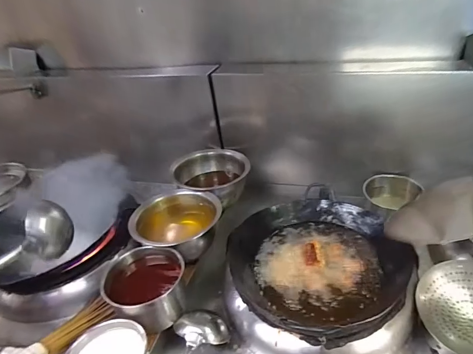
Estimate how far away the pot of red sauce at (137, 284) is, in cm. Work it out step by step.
Endpoints: (147, 246), (147, 333)
True size ≈ 22.4 cm
Size in the image = 333 - 246 = 87 px
Focal length ≈ 330 px
Depth = focal length · true size / size in the image = 330 · 22.4 / 87 = 85.0 cm
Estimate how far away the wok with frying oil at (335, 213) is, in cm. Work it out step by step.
Endpoints: (252, 213), (374, 332)
True size ≈ 44.8 cm
Size in the image = √((374 - 252)² + (332 - 213)²) = 170 px
Depth = focal length · true size / size in the image = 330 · 44.8 / 170 = 87.0 cm
